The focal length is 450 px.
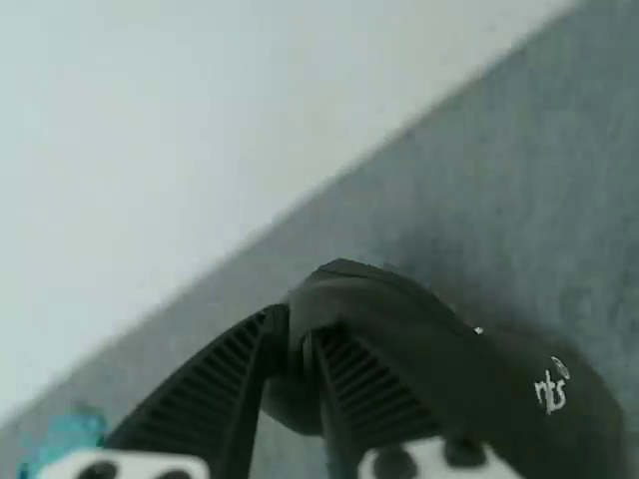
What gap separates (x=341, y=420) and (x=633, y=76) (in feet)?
1.65

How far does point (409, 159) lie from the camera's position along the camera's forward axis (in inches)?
18.88

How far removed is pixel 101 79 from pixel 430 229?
295 millimetres

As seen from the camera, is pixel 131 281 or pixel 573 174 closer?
pixel 573 174

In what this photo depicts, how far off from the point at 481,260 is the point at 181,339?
0.951 ft

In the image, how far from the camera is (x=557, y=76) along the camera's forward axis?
0.47 metres

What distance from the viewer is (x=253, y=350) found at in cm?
11.0

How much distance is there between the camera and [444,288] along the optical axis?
0.38 m

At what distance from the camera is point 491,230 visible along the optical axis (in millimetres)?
394

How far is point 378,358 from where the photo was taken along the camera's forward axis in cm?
10.5

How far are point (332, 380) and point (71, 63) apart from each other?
1.019 ft

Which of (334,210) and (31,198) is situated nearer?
(31,198)

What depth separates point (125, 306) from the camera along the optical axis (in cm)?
45.8

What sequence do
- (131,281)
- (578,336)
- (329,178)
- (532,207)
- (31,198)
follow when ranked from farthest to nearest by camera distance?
1. (329,178)
2. (131,281)
3. (532,207)
4. (31,198)
5. (578,336)

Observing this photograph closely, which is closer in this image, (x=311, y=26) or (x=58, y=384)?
(x=311, y=26)

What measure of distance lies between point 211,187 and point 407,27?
0.785 feet

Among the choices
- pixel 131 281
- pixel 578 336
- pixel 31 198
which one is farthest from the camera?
pixel 131 281

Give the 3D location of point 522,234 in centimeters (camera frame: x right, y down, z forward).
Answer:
(17.3, -0.6, 38.1)

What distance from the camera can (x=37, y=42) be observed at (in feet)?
0.96

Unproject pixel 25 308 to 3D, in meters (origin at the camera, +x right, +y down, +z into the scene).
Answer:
(-0.264, 0.061, 0.408)

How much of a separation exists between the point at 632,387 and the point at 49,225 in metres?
0.45

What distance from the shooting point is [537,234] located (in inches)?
14.82

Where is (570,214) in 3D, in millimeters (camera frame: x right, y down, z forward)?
(210, -22, 376)
